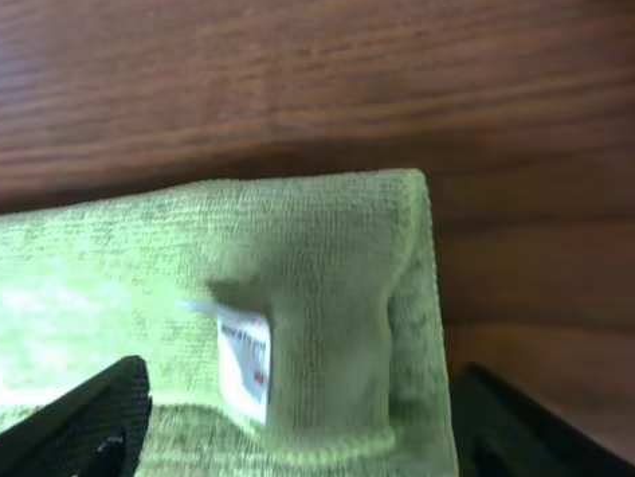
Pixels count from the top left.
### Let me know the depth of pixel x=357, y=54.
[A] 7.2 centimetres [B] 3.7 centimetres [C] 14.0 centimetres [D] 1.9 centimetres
C

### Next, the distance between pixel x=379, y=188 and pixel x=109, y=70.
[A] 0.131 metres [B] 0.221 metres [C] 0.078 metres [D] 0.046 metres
A

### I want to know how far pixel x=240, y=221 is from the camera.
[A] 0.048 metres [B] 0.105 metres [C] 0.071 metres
B

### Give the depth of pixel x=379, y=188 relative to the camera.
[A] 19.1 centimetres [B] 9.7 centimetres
B

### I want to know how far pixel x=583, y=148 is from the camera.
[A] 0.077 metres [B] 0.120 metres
B

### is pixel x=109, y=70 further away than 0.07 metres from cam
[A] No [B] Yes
B

